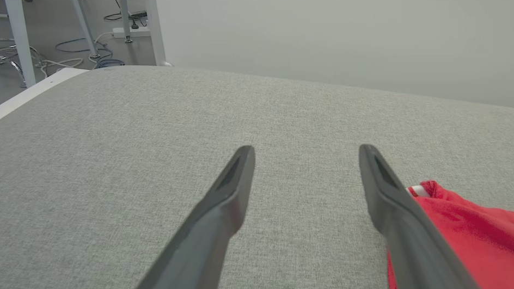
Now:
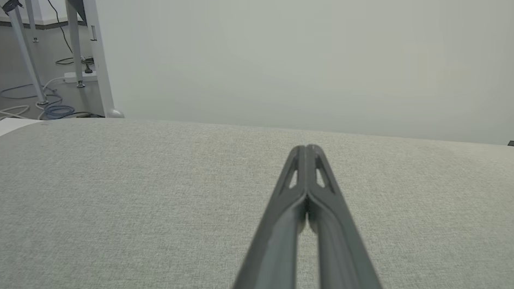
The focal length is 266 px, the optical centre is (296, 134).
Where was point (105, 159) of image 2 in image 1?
[170, 104]
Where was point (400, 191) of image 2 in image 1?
[477, 156]
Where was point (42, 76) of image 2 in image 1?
[93, 31]
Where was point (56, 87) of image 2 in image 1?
[106, 41]
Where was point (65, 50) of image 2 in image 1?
[113, 6]
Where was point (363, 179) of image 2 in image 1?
[435, 140]
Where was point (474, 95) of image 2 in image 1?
out of view
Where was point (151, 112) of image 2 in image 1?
[200, 66]
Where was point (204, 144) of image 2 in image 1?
[265, 95]
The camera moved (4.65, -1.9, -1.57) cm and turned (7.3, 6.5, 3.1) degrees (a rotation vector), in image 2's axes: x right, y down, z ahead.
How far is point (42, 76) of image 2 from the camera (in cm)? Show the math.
Same point in image 1: (93, 31)
Lens distortion: too large to triangulate
Depth by eye: about 148.1 cm
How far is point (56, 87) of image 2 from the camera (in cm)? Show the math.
Same point in image 1: (106, 41)
Lens distortion: too large to triangulate
Depth by eye: about 139.4 cm
